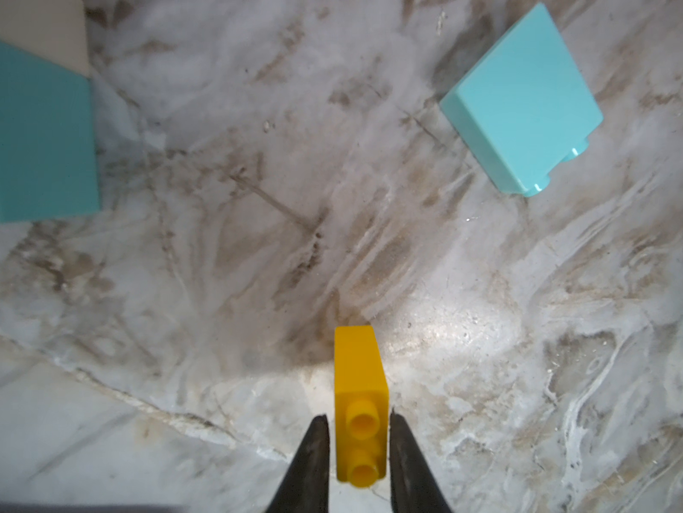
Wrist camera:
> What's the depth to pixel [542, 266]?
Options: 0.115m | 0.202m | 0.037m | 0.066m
0.115m
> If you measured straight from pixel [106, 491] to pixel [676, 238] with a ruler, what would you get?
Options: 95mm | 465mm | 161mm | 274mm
274mm
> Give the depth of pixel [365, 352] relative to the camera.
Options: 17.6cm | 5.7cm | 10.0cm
10.0cm
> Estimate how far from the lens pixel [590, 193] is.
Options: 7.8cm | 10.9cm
10.9cm
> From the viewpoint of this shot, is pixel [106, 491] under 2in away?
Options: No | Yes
No
